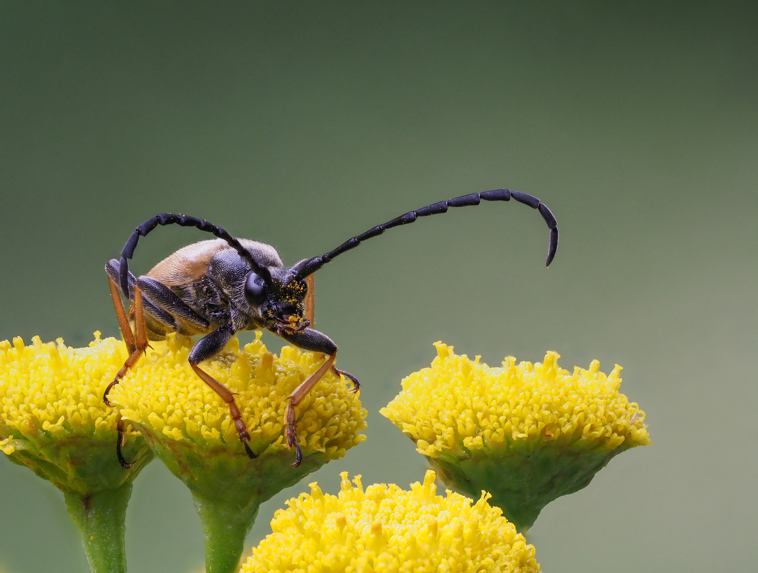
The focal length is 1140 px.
1. Distance between the yellow floret near (513,405) and the beetle near (243,298) please
(Unit: centimetres) Leave out the unit.
1.0
2. For this image, is point (94,482) less than 2.1 cm away from the camera? Write 1 for yes and 0 for no.
0
3. What is the distance between the camera and the beetle near (243,298) in centimetres? Leave out the unit.
4.1
4. From the camera, how far is the yellow floret near (513,405) in centimetres? Leave out the unit.
3.9
